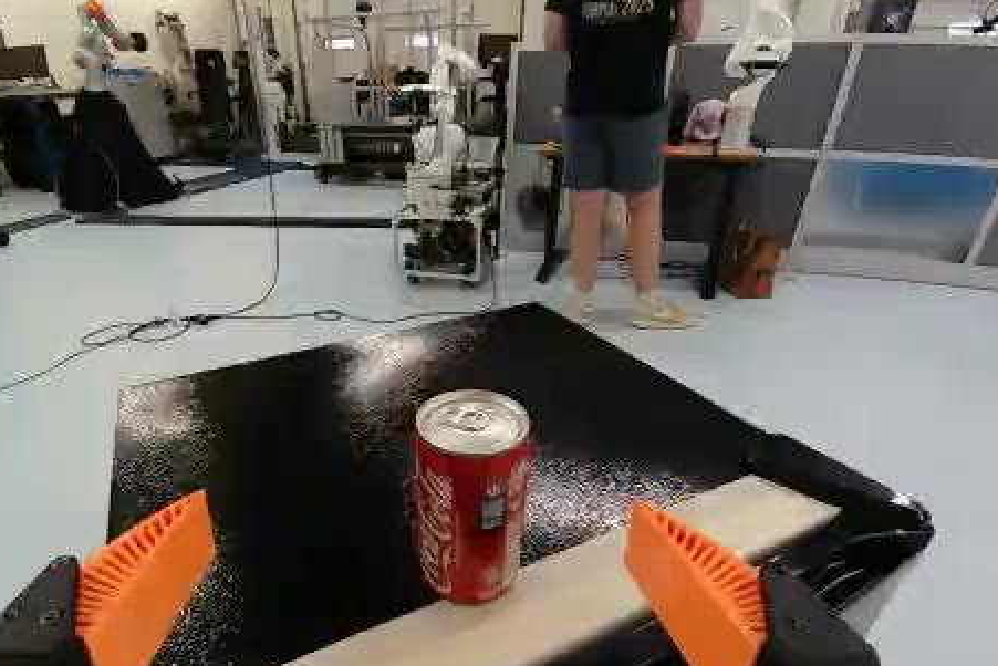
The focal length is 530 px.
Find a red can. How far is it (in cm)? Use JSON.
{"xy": [470, 503], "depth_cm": 24.4}
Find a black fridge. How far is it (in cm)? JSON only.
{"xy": [293, 450], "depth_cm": 40.4}
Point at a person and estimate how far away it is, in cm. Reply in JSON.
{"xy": [620, 38], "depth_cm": 202.5}
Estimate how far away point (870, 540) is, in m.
0.326
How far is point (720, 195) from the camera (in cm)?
281.6
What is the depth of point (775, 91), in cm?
279.7
